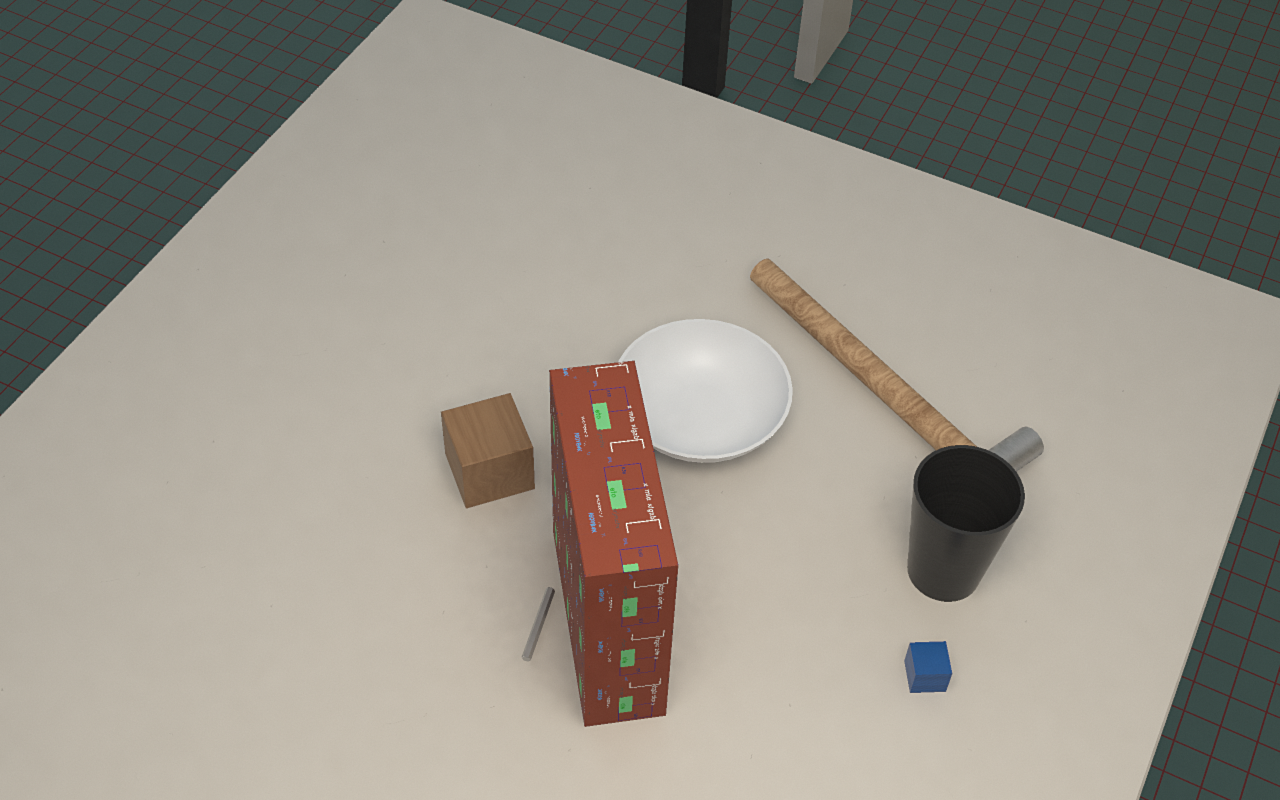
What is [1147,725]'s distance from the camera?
3.985 feet

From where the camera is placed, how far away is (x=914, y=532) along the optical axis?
48.60 inches

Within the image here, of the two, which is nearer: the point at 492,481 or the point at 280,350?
the point at 492,481

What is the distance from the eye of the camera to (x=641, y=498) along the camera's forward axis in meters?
1.083

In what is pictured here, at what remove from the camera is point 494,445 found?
1286mm

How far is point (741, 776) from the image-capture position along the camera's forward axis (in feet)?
3.874

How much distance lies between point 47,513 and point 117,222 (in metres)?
1.436

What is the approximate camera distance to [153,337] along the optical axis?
1420mm

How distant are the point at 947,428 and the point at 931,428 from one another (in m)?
0.013

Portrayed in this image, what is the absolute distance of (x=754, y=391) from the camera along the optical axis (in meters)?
1.388

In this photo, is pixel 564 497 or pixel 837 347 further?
pixel 837 347

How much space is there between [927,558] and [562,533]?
27.2 cm

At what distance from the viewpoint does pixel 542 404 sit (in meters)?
1.386

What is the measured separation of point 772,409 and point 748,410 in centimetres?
2.5

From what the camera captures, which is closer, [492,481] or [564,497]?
[564,497]

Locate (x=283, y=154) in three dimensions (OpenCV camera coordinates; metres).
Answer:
(-0.335, -0.231, 1.564)

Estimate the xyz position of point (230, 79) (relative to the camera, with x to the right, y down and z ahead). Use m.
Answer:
(-0.704, -0.551, 2.862)

